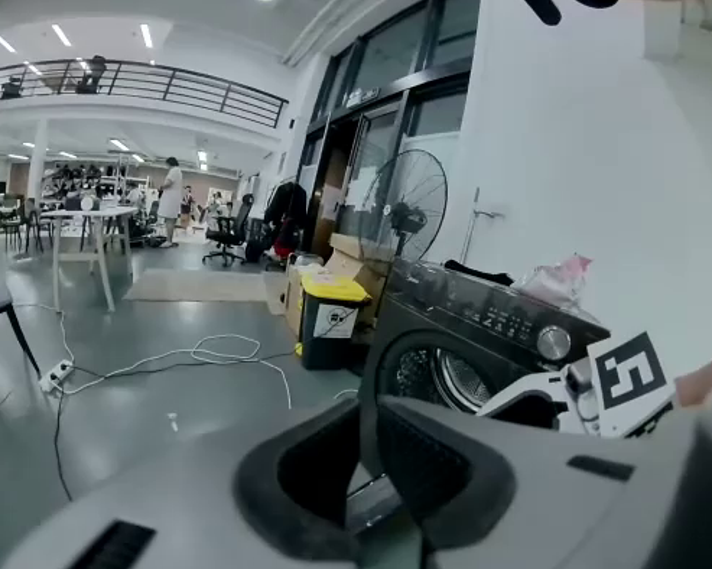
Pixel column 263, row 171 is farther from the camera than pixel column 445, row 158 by 3.4 metres.
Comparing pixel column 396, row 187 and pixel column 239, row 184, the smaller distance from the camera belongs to pixel column 396, row 187.
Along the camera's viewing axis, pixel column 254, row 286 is 2.5 metres out.
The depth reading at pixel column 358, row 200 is 2.6 metres.
